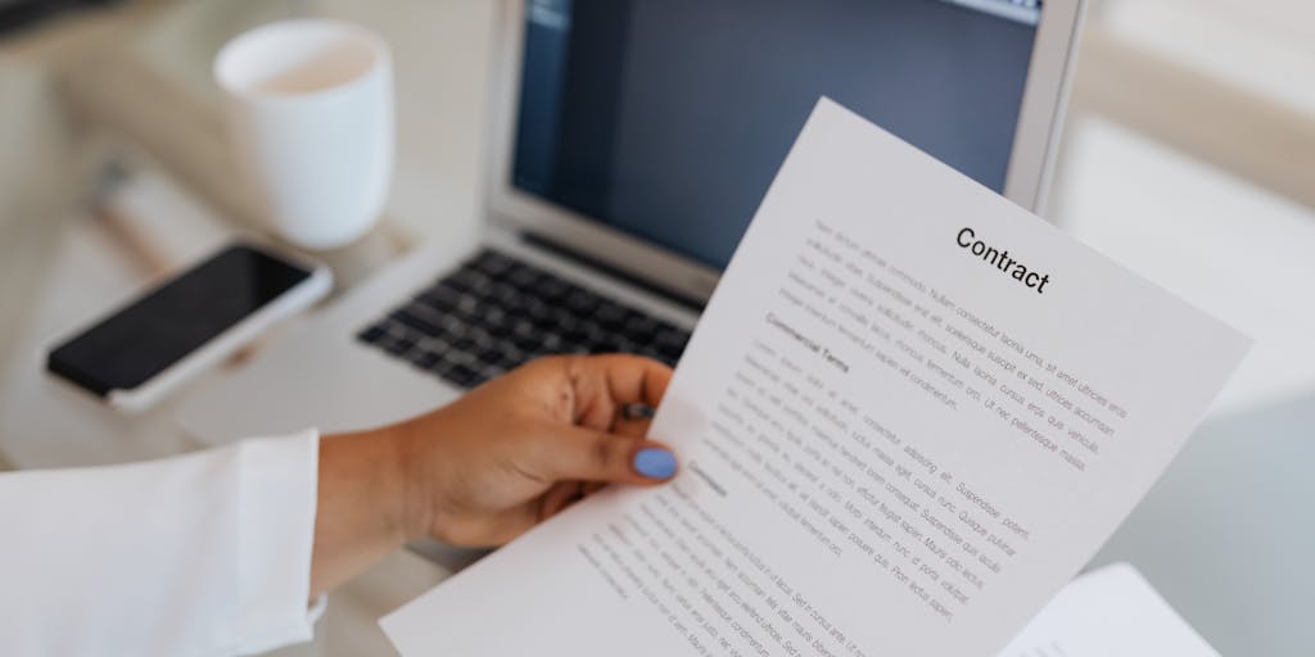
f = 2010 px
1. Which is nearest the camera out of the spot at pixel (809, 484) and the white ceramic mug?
spot at pixel (809, 484)
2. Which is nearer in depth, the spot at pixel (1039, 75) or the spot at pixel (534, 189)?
spot at pixel (1039, 75)
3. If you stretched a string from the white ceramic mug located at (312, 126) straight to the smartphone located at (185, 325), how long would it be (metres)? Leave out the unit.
0.106
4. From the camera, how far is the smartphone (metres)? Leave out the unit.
0.905
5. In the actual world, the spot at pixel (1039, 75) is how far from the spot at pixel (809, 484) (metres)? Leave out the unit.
0.185
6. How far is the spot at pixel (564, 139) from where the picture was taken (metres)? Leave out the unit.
0.913
